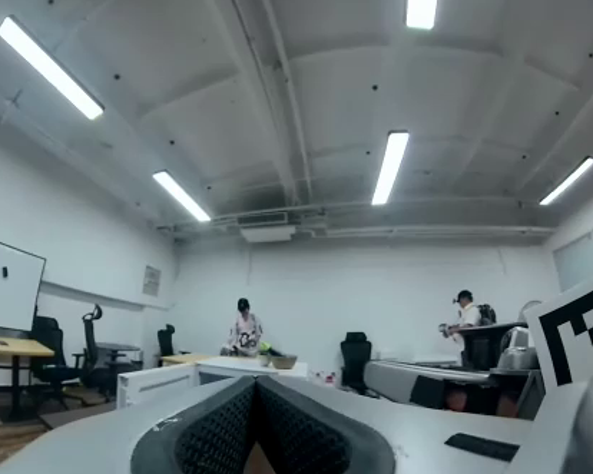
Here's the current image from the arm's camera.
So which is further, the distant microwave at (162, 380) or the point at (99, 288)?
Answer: point at (99, 288)
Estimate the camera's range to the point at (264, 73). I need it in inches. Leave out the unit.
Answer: 76.2
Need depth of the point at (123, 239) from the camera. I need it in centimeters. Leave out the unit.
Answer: 303.2
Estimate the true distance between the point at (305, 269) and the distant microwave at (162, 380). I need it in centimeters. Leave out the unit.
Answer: 365.5
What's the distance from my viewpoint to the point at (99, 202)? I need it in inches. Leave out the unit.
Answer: 101.9
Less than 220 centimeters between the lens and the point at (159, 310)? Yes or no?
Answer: no
